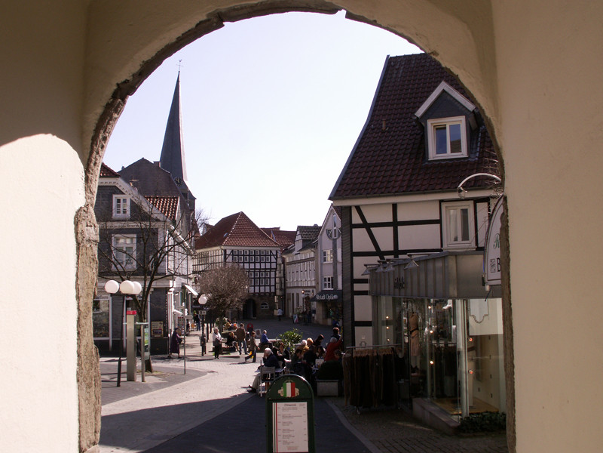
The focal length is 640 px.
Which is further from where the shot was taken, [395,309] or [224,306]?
[224,306]

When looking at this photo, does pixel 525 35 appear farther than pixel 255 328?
No

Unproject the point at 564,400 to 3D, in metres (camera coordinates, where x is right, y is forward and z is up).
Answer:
(1.07, 2.58, -0.70)

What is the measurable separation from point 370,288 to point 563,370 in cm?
1333

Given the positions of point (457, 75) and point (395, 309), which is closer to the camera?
point (457, 75)

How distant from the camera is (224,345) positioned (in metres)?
33.6

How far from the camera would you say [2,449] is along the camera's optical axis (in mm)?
2980

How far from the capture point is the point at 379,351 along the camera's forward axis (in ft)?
40.1

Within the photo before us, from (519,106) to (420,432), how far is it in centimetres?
801

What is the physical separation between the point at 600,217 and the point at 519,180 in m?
0.89

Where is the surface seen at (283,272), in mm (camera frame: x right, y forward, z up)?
(-1998, 68812, -5016)

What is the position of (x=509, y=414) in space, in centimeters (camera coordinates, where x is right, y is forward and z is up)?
(109, 332, -98)

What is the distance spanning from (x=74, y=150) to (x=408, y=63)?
1780 centimetres

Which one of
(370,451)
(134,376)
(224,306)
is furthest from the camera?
(224,306)

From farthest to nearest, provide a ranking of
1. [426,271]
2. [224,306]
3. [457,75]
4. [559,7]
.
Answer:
[224,306], [426,271], [457,75], [559,7]

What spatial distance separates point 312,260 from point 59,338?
54753mm

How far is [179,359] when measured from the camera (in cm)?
2709

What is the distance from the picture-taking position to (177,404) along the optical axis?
1409cm

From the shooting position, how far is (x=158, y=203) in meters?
36.0

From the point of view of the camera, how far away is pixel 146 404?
14031 mm

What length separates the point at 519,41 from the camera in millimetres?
3055

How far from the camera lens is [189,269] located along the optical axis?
5238cm

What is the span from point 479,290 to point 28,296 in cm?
707
